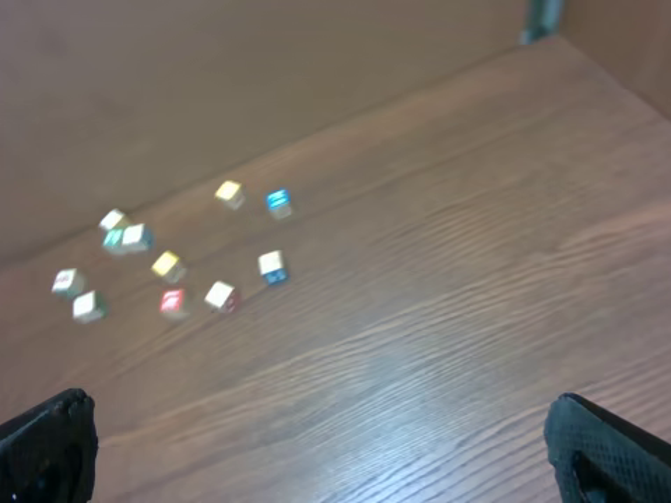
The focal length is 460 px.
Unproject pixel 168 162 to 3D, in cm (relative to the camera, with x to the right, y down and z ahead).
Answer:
(-27.6, -14.7, 74.4)

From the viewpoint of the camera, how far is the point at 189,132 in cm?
71.2

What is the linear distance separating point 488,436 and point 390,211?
324mm

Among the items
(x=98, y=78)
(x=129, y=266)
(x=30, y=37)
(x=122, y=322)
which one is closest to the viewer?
(x=30, y=37)

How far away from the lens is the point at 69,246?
0.78m

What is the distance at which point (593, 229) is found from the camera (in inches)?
22.78

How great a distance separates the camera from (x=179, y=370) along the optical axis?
0.61 metres

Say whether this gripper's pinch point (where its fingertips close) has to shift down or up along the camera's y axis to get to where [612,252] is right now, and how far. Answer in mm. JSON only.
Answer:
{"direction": "up", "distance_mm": 34}

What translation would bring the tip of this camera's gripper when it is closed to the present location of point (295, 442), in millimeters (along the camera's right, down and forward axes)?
(-45, 188, 432)

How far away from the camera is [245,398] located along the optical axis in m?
0.57

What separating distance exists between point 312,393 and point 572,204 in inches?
16.51

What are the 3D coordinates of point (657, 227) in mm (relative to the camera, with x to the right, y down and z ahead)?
(400, -30, 562)

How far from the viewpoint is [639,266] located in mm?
541

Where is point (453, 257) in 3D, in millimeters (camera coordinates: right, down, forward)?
(156, 8, 603)

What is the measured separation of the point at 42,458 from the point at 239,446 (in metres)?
0.51

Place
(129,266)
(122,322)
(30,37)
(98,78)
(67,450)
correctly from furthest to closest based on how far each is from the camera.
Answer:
(129,266), (122,322), (98,78), (30,37), (67,450)

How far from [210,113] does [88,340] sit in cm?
38.8

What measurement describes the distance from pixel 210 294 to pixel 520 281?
40.9cm

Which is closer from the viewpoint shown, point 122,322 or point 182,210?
point 122,322

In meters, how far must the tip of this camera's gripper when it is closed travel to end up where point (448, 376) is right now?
0.46

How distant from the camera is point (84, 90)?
604 mm

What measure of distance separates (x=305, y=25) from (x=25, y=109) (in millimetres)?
397

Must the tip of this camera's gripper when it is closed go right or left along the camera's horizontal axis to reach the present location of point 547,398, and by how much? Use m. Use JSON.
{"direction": "right", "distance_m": 0.230}

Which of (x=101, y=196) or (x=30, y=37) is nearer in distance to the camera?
(x=30, y=37)

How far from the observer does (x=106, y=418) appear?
1.959 feet

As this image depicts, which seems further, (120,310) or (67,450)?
(120,310)

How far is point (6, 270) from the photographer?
787 mm
